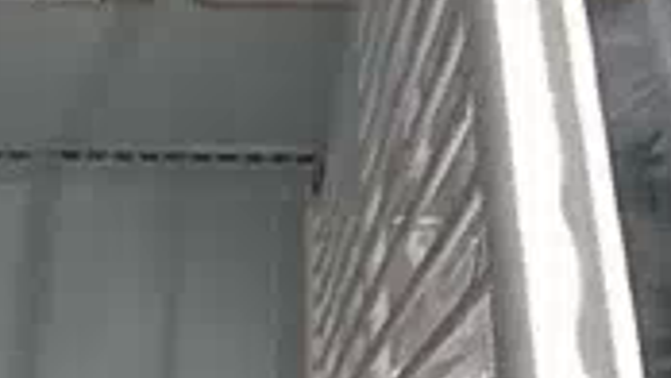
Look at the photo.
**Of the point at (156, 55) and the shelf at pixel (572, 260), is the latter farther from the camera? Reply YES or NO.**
NO.

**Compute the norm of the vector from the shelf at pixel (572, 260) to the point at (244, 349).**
366 mm.

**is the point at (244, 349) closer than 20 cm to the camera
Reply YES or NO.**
NO.

